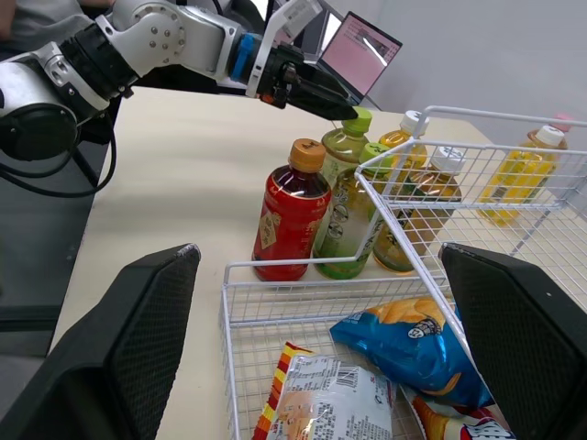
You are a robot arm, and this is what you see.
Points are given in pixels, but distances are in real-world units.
<question>Point 355,207 and point 332,192: distance?</question>
<answer>2.8 centimetres</answer>
<question>Depth difference? point 355,207 vs. point 149,300.</question>
<answer>29.1 centimetres</answer>
<question>Give me the range from the camera to point 332,192.</question>
<answer>36.4 centimetres</answer>
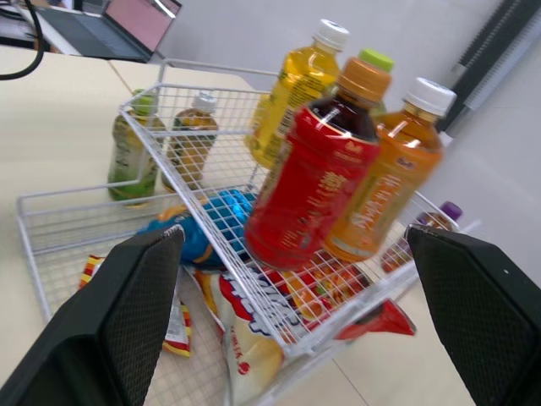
<question>Point 470,291 and point 354,182: distance?</question>
<answer>15.2 centimetres</answer>
<question>Depth difference? point 95,197 vs. point 66,293.</question>
<answer>10.7 centimetres</answer>
<question>Give me the range from the camera to point 470,291.</question>
<answer>7.3 centimetres</answer>
